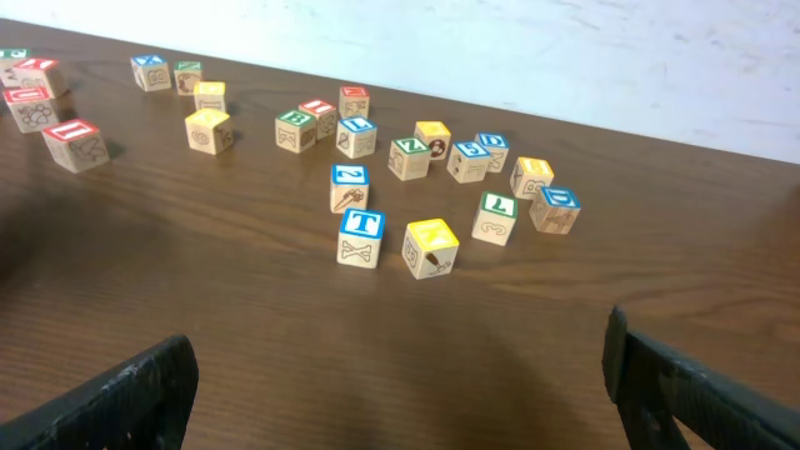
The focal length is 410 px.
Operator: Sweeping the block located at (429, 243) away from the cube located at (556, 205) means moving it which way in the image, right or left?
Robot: left
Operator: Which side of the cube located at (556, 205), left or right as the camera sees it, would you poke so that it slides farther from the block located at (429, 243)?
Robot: left
